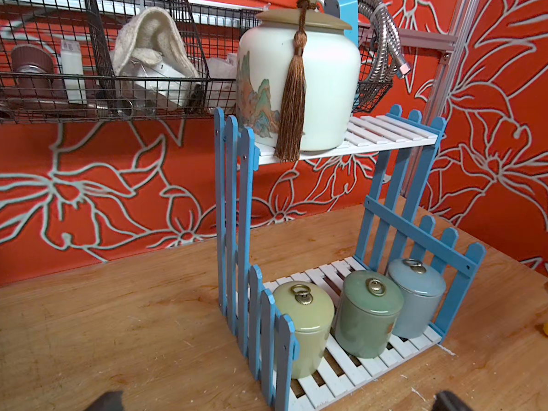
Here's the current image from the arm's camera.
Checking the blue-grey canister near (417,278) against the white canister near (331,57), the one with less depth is the white canister.
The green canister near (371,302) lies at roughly 39.3 centimetres from the camera.
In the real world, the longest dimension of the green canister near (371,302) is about 11.0 centimetres.
